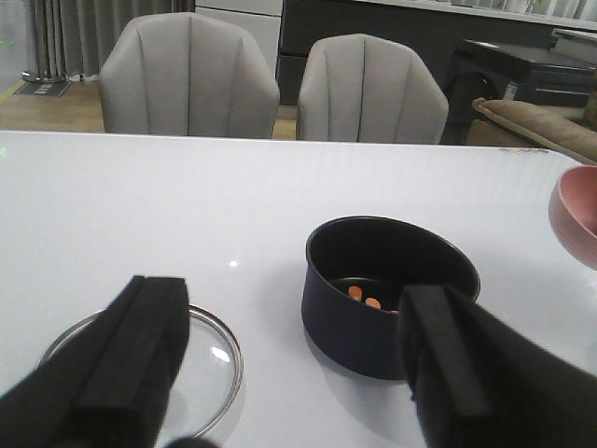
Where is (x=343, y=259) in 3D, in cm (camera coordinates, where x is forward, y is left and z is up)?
(53.7, -5.2, -6.3)

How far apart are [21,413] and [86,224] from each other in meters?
0.579

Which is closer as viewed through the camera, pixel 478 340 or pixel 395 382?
pixel 478 340

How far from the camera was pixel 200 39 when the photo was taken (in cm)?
119.5

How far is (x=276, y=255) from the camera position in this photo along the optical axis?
58.8cm

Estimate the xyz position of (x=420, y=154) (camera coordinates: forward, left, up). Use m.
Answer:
(0.987, -0.259, 0.109)

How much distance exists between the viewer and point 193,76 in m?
1.210

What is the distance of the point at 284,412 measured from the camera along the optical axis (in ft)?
1.276

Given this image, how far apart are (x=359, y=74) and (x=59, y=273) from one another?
101.9 centimetres

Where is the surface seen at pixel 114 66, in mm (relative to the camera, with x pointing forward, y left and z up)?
(1070, 426, 319)

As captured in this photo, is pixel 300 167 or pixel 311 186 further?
pixel 300 167

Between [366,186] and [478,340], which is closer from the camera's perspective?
[478,340]

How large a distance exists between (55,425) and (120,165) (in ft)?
2.469

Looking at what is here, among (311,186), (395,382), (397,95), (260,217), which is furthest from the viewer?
(397,95)

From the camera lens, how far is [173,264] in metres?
0.547

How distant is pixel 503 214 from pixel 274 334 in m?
0.496

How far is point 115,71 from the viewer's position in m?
1.069

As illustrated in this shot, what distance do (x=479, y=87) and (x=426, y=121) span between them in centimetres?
73.4

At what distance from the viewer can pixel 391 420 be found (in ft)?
1.285

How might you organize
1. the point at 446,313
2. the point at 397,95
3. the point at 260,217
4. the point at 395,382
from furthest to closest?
1. the point at 397,95
2. the point at 260,217
3. the point at 395,382
4. the point at 446,313

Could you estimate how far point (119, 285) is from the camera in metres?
0.507

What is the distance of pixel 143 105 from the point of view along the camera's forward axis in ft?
3.781

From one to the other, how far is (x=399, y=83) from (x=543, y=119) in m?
0.536
